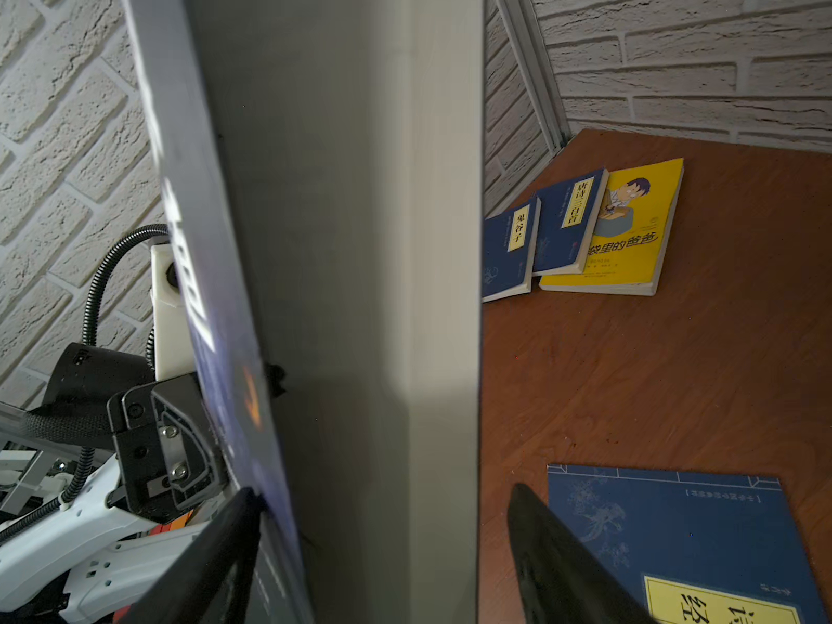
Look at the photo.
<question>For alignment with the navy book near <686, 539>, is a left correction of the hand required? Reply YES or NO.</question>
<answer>NO.</answer>
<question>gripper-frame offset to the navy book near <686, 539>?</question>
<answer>Right 26.5 cm; down 22.5 cm; forward 13.4 cm.</answer>
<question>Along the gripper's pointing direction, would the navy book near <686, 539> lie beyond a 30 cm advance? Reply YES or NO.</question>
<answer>NO.</answer>
